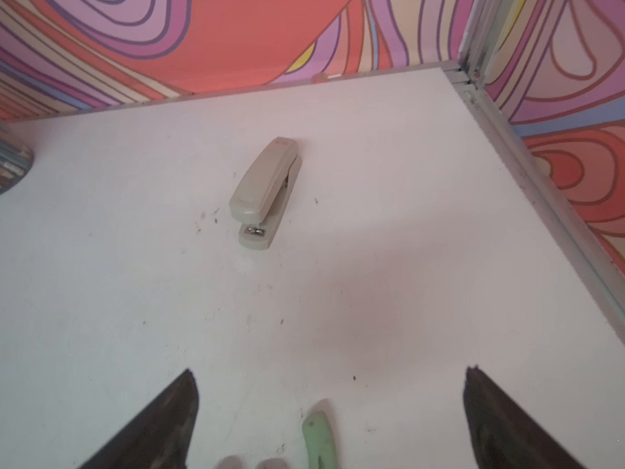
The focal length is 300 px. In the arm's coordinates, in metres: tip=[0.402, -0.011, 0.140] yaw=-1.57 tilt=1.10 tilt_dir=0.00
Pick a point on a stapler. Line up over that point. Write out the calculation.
Stapler: pixel (264, 187)
Going straight down, the gripper lands at: (338, 424)
Gap right in the picture ≈ -0.065 m
Gap up in the picture ≈ 0.156 m
Picture right, in the arm's axes = (cos(yaw), sin(yaw)) = (cos(-1.57), sin(-1.57)) = (0.001, -1.000)
Picture up, in the arm's axes = (-sin(yaw), cos(yaw)) = (1.000, 0.001)
Move = gap right × picture right + gap up × picture up = -0.065 × (0.001, -1.000) + 0.156 × (1.000, 0.001) = (0.156, 0.065) m
New position = tip + move = (0.402, -0.011) + (0.156, 0.065) = (0.558, 0.054) m
Length of the move = √(0.156² + 0.065²) = 0.169 m
Lined up already (within 0.02 m)? 0.169 ≥ 0.02, so no
